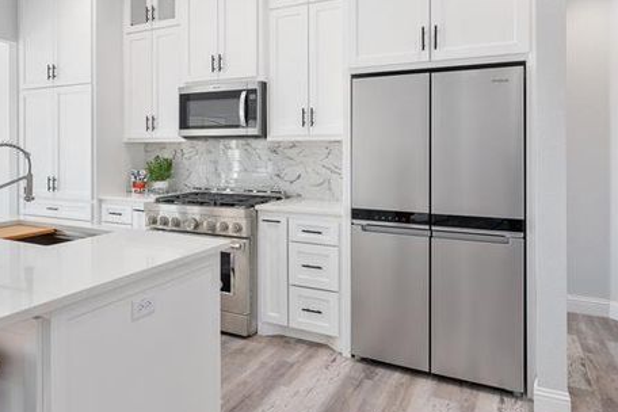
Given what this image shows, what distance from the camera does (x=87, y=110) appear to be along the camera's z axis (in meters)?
4.15

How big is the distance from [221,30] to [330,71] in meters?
0.91

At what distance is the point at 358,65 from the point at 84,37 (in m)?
2.39

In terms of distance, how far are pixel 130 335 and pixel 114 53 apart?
10.5ft

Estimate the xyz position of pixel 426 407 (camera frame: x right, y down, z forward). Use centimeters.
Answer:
(54, 97, 292)

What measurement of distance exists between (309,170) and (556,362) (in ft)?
6.48

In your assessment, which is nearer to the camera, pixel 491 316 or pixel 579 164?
pixel 491 316

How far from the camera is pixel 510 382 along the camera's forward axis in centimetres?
307

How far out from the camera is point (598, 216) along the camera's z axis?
4.47m

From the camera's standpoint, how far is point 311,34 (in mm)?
3636

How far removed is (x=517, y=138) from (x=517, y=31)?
539 mm

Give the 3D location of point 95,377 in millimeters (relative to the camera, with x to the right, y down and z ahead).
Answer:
(-648, 515, 1597)

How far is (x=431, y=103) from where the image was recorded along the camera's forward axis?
9.95ft

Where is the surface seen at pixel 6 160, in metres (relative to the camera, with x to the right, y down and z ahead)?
(-3.32, -0.48, 5.39)

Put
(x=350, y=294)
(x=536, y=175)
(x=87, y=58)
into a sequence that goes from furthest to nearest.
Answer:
(x=87, y=58)
(x=350, y=294)
(x=536, y=175)

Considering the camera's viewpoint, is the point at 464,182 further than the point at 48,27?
No

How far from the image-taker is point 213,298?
218 centimetres

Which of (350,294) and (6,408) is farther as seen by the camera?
(350,294)

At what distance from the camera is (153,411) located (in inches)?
74.0

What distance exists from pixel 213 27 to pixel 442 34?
1.74 meters

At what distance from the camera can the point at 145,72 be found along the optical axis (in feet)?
13.9

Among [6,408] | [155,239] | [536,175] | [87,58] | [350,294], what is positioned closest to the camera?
[6,408]

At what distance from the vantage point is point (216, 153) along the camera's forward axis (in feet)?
14.5
